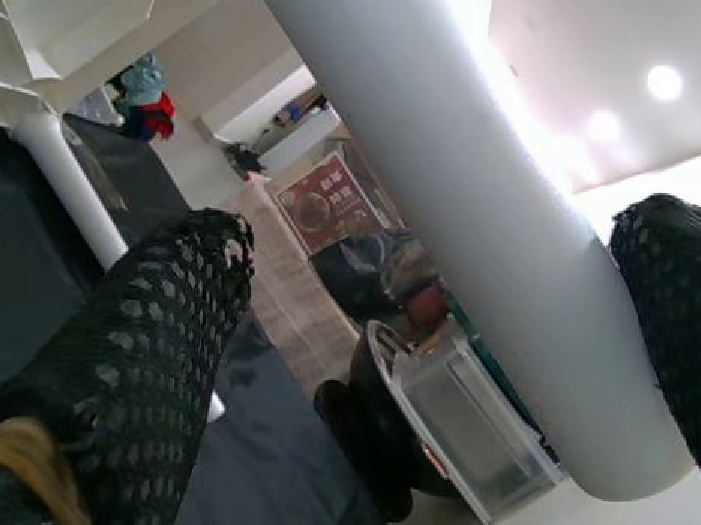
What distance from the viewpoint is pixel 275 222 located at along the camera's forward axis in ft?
4.391

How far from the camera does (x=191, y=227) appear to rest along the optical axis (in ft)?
0.296

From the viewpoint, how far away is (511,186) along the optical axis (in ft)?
0.304

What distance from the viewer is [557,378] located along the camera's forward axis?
9.9 cm

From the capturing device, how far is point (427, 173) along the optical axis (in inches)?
3.70

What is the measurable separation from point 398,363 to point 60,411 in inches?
40.89

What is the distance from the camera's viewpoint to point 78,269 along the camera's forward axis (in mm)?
606

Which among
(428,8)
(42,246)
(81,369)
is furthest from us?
(42,246)

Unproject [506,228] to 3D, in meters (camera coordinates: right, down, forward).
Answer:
(0.024, -0.005, 0.093)

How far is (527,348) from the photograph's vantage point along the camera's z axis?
0.327ft

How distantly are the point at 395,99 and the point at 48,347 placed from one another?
0.058 meters

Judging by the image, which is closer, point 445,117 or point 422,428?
point 445,117

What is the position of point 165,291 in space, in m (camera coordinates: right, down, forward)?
(-0.022, 0.003, 0.075)

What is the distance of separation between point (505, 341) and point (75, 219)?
61.3 centimetres

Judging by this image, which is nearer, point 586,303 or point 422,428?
point 586,303

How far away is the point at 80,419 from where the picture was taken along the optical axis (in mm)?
61

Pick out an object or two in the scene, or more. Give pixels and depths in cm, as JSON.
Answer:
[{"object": "raised leg", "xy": [419, 155], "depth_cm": 9.3}]

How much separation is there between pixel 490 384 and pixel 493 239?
90.2cm
